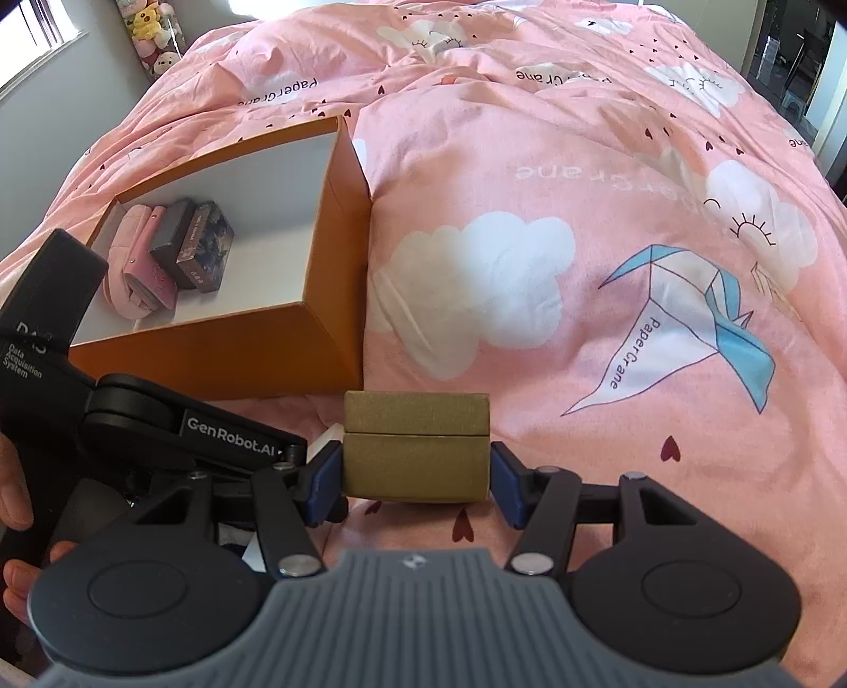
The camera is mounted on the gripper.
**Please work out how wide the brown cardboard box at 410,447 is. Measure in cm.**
5.2

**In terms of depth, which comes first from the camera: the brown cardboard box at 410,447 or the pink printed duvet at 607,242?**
brown cardboard box

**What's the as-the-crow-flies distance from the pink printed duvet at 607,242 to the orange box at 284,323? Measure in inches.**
7.5

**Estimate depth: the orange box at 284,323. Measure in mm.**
223

